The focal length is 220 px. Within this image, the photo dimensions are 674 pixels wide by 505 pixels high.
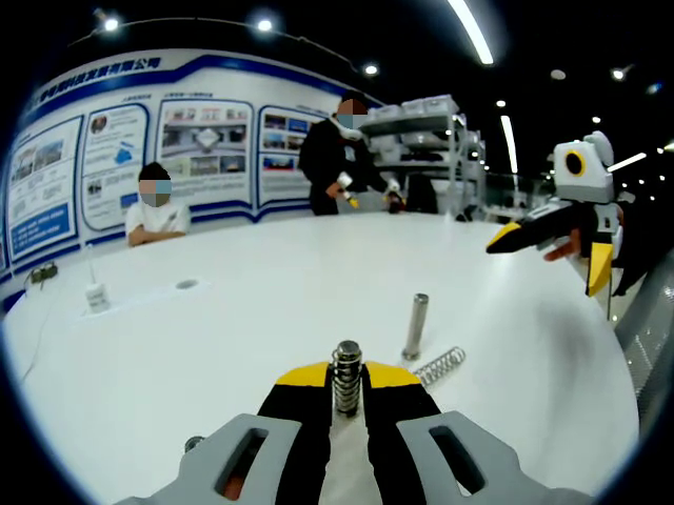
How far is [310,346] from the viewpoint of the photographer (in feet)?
0.617

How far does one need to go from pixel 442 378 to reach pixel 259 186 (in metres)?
2.242

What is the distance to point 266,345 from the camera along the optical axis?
186 millimetres

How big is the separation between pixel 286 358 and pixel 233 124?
2217mm

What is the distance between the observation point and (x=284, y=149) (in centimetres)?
211.5

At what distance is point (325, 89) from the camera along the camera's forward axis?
2236mm

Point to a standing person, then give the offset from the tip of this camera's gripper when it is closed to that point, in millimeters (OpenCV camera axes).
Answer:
(335,158), offset (-43, -647, 1112)

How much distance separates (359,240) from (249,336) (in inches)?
17.91

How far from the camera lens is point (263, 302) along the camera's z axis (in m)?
0.265

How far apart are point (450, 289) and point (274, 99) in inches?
97.19

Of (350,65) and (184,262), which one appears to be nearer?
(184,262)

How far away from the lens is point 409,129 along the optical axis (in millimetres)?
2432

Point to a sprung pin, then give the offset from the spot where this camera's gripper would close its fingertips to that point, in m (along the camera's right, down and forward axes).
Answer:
[347, 377], offset (-0.001, 0.005, -0.009)

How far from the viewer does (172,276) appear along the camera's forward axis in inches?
13.06

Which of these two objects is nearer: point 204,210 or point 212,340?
point 212,340

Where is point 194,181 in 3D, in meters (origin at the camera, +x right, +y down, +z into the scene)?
(-1.283, -0.666, 1.553)

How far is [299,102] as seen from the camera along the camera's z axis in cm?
205.8

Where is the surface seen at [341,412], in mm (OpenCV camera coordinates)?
(0, 98, 117)

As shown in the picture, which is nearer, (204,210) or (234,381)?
(234,381)
